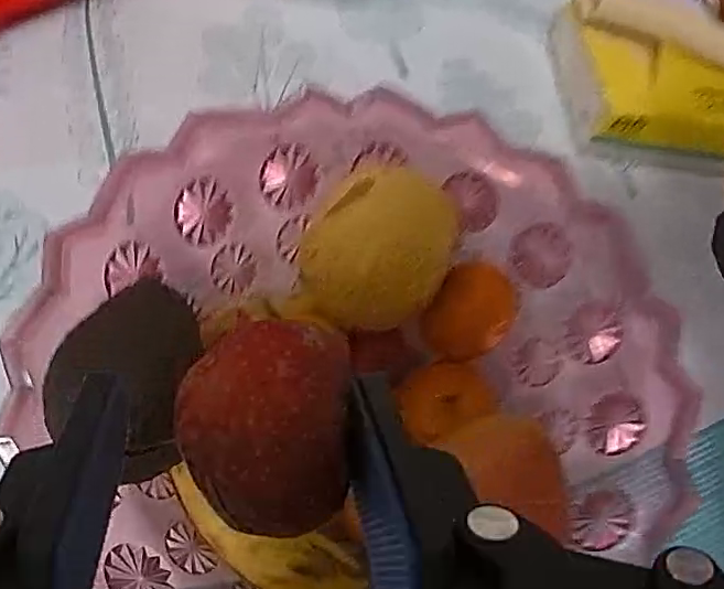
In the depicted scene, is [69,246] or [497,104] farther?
[497,104]

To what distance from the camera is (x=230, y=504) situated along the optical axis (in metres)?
0.104

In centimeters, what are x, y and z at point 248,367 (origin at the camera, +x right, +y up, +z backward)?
(-1.7, -1.1, -10.3)

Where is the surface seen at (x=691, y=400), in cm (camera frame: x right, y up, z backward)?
(14.3, -4.7, -26.4)

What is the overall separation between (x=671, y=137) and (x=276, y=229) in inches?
10.15

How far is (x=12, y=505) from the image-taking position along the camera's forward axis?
0.264 ft

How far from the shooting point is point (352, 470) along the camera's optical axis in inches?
4.33

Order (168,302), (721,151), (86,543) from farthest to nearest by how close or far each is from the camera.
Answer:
1. (721,151)
2. (168,302)
3. (86,543)

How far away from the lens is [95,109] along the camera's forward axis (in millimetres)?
352

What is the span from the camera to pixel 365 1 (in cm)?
43.1

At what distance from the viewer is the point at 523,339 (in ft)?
1.034

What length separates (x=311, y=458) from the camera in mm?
102

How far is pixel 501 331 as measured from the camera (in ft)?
0.938

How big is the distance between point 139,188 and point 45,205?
0.294 ft

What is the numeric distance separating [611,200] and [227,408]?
350 mm

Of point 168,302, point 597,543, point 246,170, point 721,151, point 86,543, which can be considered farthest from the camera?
point 721,151

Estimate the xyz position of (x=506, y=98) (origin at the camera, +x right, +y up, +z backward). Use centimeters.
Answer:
(9.5, 12.1, -41.5)

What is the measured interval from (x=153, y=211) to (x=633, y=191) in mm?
292

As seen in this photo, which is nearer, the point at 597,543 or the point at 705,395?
the point at 597,543

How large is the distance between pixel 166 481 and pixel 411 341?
0.118m

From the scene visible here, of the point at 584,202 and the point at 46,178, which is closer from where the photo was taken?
the point at 584,202

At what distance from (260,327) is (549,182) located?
230 millimetres

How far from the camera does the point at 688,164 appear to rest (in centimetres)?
41.5
